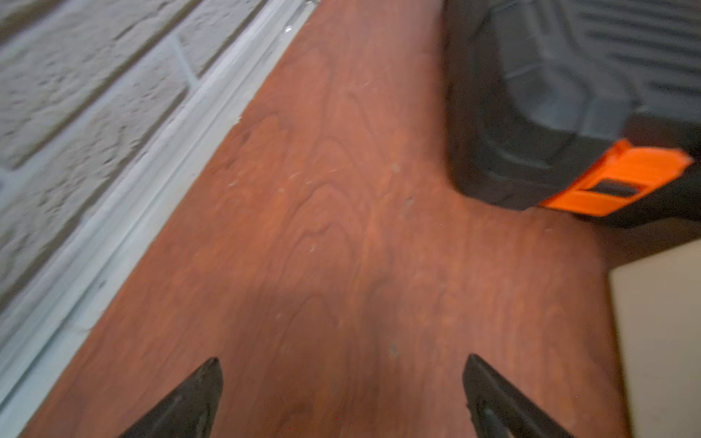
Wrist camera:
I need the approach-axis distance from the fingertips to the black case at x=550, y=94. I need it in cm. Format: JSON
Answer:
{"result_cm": 6}
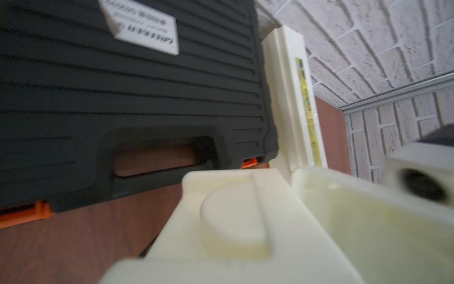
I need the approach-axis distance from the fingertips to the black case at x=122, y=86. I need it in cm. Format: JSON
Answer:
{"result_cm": 8}
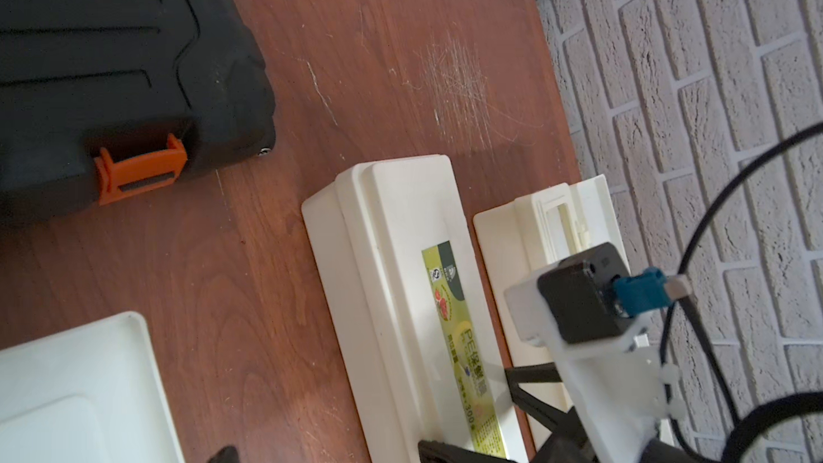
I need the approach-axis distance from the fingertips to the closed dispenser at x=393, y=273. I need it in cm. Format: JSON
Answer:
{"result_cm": 13}
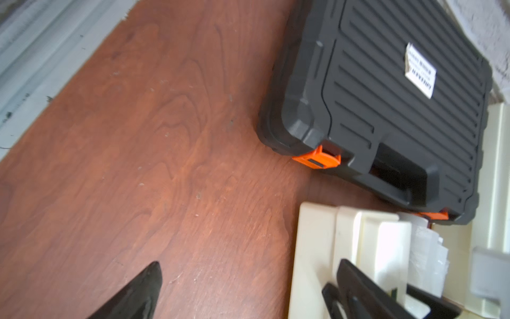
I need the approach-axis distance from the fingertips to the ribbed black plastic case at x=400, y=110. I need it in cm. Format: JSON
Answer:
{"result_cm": 15}
